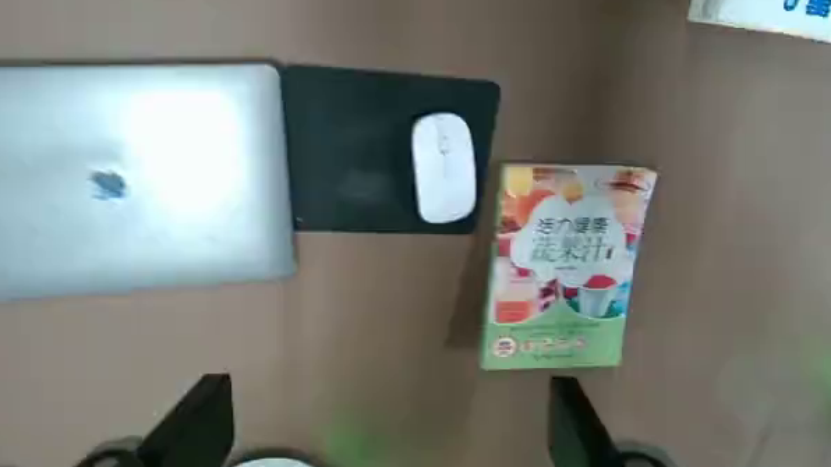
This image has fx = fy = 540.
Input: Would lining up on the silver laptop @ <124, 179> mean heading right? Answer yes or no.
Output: No.
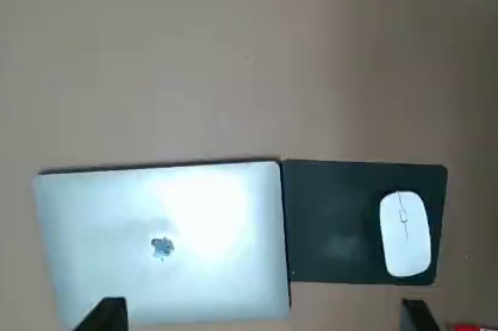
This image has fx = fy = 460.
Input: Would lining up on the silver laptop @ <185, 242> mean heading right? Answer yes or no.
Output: No.
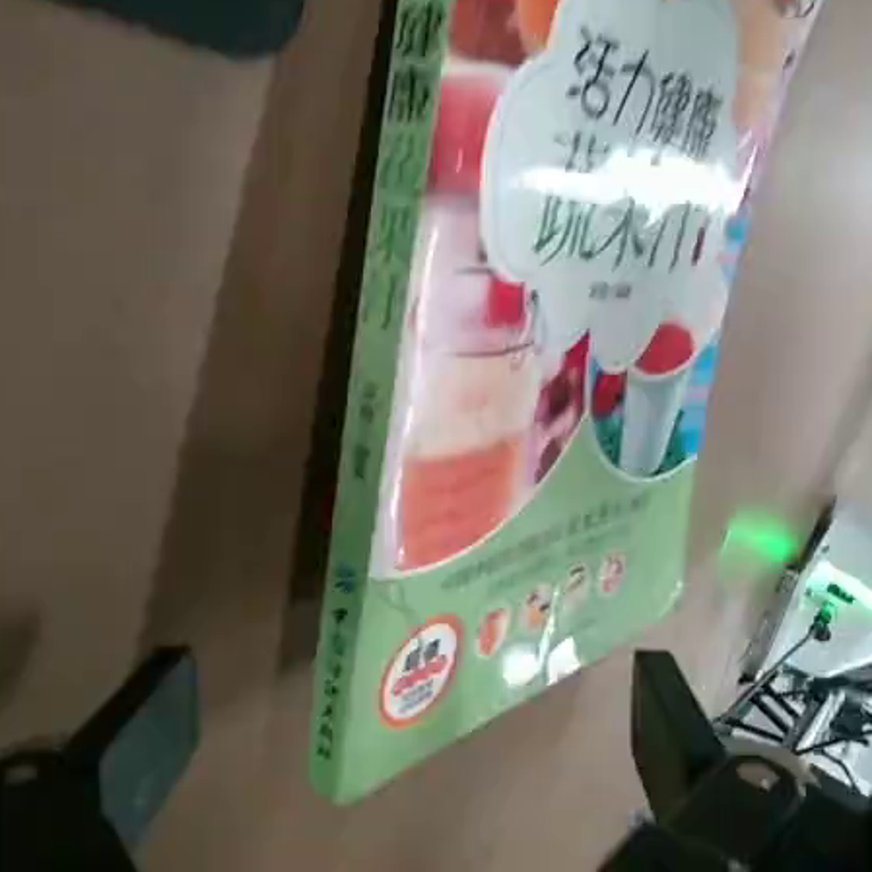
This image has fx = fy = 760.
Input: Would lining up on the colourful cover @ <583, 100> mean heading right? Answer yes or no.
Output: Yes.
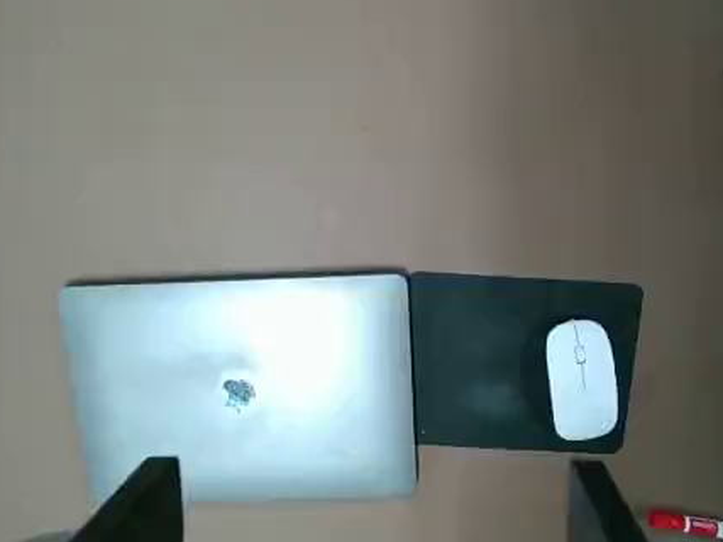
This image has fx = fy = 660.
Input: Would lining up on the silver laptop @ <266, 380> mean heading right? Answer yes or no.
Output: No.
